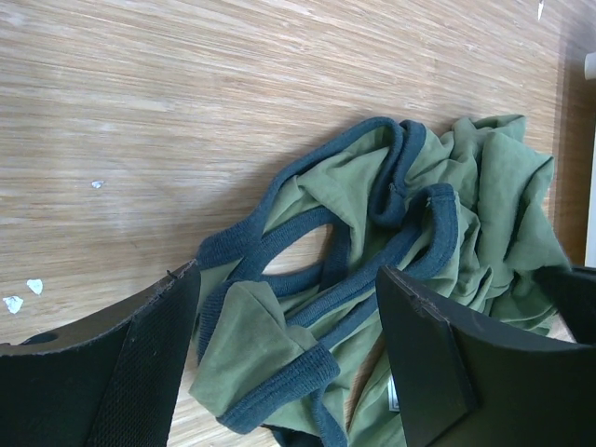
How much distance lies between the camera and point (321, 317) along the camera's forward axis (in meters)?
0.231

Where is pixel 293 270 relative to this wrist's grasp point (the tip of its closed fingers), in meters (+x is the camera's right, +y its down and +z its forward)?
(0.000, 0.011, 0.089)

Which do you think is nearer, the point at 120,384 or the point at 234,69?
the point at 120,384

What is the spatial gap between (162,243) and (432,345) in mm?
144

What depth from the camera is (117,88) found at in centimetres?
17.0

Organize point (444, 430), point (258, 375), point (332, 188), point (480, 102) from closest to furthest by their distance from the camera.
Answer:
point (444, 430) → point (258, 375) → point (332, 188) → point (480, 102)

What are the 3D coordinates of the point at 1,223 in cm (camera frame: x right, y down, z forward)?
(-12.3, -0.1, 15.0)

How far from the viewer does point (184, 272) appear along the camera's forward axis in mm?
129

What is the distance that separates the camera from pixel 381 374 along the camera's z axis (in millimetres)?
282

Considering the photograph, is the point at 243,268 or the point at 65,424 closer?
the point at 65,424

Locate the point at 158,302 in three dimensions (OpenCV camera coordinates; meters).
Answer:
(-0.039, 0.021, 0.101)

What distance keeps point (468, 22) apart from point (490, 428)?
35.6 centimetres

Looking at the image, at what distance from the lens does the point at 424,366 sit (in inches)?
3.82

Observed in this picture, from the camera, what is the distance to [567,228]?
49.3 cm

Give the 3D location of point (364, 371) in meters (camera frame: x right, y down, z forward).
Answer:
(0.052, 0.114, 0.286)

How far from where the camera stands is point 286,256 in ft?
0.766

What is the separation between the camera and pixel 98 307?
6.83 inches

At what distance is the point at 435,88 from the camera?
304 millimetres

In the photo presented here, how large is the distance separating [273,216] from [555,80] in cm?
42.7

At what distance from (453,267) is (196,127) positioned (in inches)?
6.80

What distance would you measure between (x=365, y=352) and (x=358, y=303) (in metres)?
0.060

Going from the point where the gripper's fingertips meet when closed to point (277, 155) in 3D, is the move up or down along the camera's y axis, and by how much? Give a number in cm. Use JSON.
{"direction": "up", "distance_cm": 6.1}

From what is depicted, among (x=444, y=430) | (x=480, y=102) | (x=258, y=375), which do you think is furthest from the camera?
(x=480, y=102)

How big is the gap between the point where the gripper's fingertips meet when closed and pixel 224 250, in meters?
0.047

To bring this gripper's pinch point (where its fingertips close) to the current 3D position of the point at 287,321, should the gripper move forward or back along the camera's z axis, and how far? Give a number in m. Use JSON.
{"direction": "forward", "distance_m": 0.068}

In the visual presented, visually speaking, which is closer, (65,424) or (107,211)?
(65,424)

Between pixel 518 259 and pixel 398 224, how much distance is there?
10.9cm
